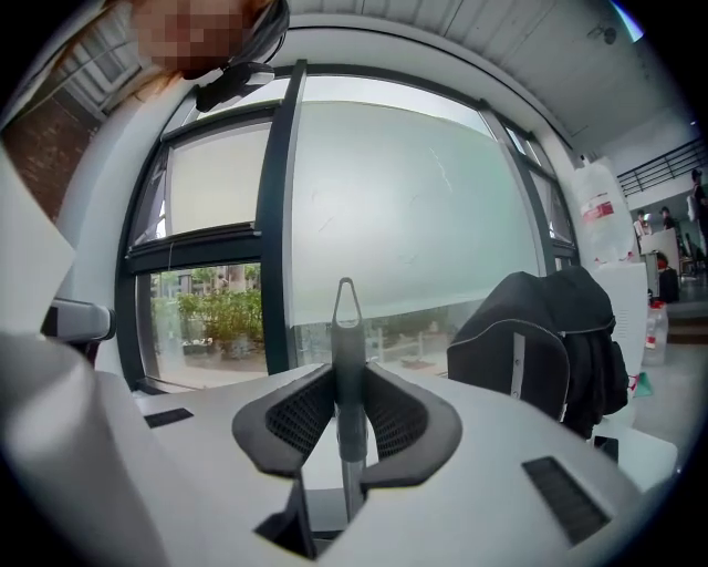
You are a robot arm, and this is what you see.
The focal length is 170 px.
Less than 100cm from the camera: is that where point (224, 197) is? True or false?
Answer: True.
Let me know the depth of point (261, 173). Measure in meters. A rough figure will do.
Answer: 0.55m.
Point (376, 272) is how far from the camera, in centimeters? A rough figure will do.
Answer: 66cm.
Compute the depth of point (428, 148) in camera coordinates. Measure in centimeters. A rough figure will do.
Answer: 78cm.
